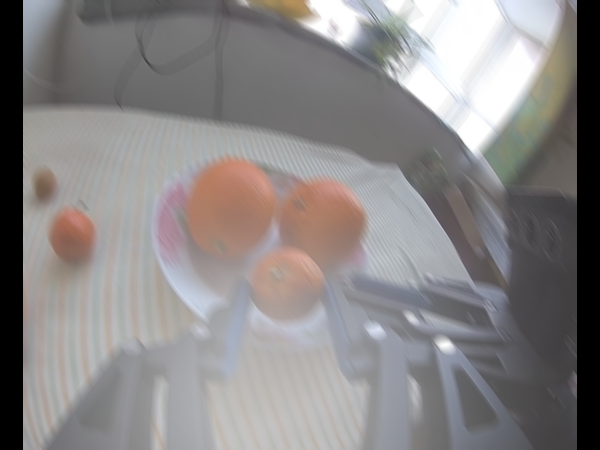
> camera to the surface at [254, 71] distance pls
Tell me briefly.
Somewhere near 424 mm.
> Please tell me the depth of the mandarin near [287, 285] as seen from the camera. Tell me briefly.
The camera is 108 mm from the mandarin near [287, 285].
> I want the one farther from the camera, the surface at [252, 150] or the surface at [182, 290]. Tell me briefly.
The surface at [252, 150].
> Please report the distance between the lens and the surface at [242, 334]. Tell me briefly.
It's about 90 mm away.
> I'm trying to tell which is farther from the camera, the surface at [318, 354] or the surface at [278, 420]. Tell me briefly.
The surface at [318, 354] is farther.
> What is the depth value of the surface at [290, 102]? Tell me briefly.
Looks like 510 mm.
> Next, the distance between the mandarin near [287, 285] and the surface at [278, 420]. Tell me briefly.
Roughly 97 mm.
